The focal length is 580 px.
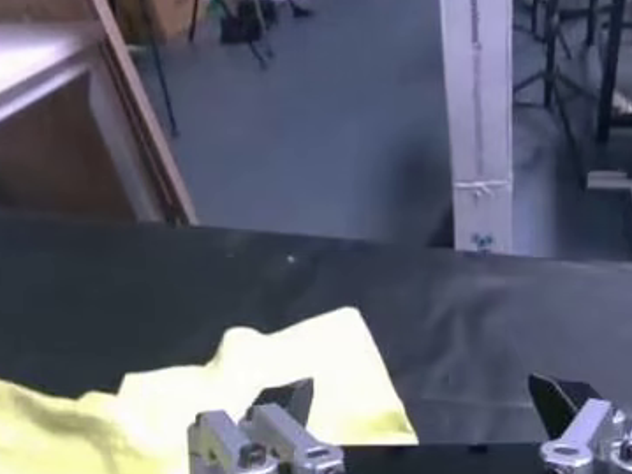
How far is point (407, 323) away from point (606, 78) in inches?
71.82

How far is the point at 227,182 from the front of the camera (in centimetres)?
221.1

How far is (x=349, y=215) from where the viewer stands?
1.898 m

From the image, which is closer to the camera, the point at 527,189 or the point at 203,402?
the point at 203,402

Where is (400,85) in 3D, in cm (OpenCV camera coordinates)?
(39.7, -70.1, 268.4)

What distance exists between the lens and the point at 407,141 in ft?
7.322

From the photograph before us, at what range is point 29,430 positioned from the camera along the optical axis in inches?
13.81

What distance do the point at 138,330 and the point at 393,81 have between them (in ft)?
8.150

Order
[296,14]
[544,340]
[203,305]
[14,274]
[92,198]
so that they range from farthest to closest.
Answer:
[296,14], [92,198], [14,274], [203,305], [544,340]

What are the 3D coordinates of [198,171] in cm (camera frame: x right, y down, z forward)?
(-44.2, -24.8, 231.6)

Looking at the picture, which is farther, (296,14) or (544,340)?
(296,14)

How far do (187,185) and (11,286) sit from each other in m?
1.804

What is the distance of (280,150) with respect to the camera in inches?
92.47

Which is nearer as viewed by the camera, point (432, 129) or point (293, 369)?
point (293, 369)

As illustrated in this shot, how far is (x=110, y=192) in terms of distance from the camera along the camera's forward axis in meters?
1.378

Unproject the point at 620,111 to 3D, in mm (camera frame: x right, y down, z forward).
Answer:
(1079, -446, 1942)

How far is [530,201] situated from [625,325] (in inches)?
58.45

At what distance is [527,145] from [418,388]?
184.2 centimetres

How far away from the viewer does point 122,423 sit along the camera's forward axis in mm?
326

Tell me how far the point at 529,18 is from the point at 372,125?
1.503 m

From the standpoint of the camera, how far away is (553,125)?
2061 millimetres

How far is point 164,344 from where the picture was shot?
0.393 m

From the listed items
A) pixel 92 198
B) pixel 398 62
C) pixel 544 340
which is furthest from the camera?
pixel 398 62
